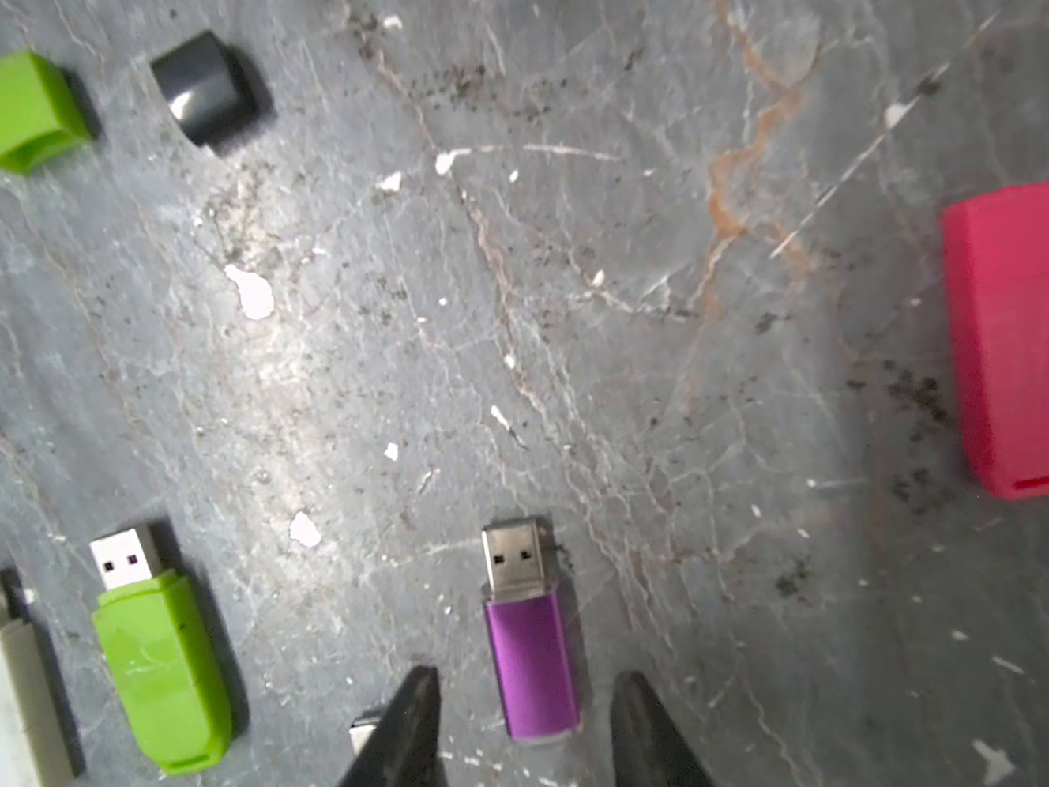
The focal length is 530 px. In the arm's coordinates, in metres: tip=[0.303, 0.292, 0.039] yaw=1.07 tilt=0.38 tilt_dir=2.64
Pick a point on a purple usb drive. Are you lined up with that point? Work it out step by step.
Purple usb drive: pixel (525, 625)
Spot straight below the gripper: (538, 626)
Gap right in the image ≈ -0.002 m
Gap up in the image ≈ 0.000 m
Image right, in the arm's axes = (cos(yaw), sin(yaw)) = (cos(1.07), sin(1.07)) = (0.480, 0.877)
Image up, in the arm's axes = (-sin(yaw), cos(yaw)) = (-0.877, 0.480)
Move = gap right · image right + gap up · image up = -0.002 · (0.480, 0.877) + 0.000 · (-0.877, 0.480) = (-0.001, -0.002) m
New position = tip + move = (0.303, 0.292) + (-0.001, -0.002) = (0.302, 0.290) m
Length of the move = √((-0.001)² + (-0.002)²) = 0.002 m
Lined up (within 0.02 m)? 0.002 < 0.02, so yes
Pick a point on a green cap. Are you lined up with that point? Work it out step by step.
Green cap: pixel (25, 118)
Spot straight below the gripper: (538, 626)
Gap right in the image ≈ -0.106 m
Gap up in the image ≈ 0.100 m
Image right, in the arm's axes = (cos(yaw), sin(yaw)) = (cos(1.07), sin(1.07)) = (0.480, 0.877)
Image up, in the arm's axes = (-sin(yaw), cos(yaw)) = (-0.877, 0.480)
Move = gap right · image right + gap up · image up = -0.106 · (0.480, 0.877) + 0.100 · (-0.877, 0.480) = (-0.139, -0.045) m
New position = tip + move = (0.303, 0.292) + (-0.139, -0.045) = (0.164, 0.247) m
Length of the move = √((-0.139)² + (-0.045)²) = 0.146 m
Lined up (within 0.02 m)? 0.146 ≥ 0.02, so no
